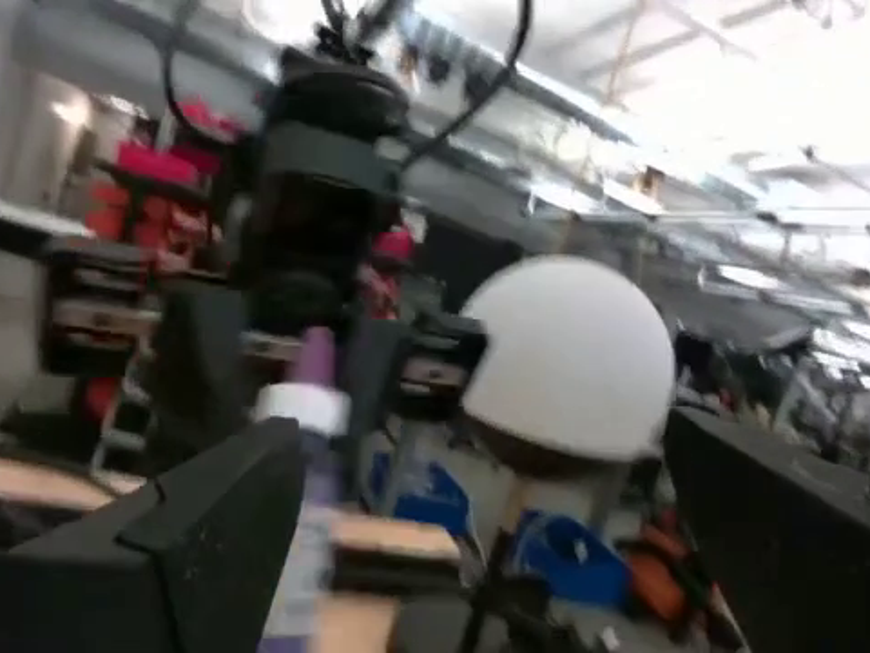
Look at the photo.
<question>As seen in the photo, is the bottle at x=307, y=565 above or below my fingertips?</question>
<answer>In the photo, the bottle at x=307, y=565 is below the fingertips.</answer>
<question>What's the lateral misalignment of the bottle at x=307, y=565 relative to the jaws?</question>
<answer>0.045 m left to line up with the bottle at x=307, y=565.</answer>
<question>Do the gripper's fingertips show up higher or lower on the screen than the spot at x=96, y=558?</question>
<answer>In the shot, the gripper's fingertips appear higher than the spot at x=96, y=558.</answer>
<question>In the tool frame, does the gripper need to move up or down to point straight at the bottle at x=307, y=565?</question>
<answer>To aim directly at the bottle at x=307, y=565, the end effector must shift, in its own frame, down.</answer>
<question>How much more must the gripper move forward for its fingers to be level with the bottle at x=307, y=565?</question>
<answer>Estimated 0.031 m.</answer>
